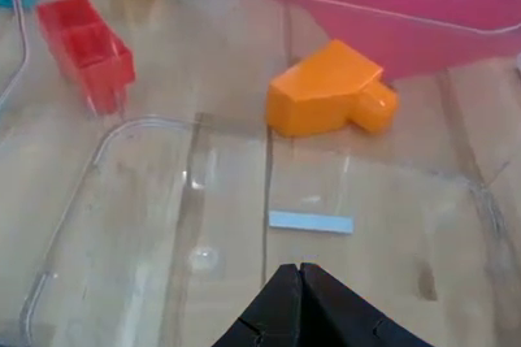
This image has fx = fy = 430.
Input: With an aperture of 40 millimeters, is the gripper too narrow for the orange brick at pixel x=328, y=90?
Output: Yes
Input: Hey, the place where the orange brick at pixel x=328, y=90 is: how would the red brick at pixel x=87, y=43 have to move to get there, in the camera's left/right, up/down and forward/back? A rough figure will do.
Output: Right 130 millimeters, then down 21 millimeters, then forward 14 millimeters
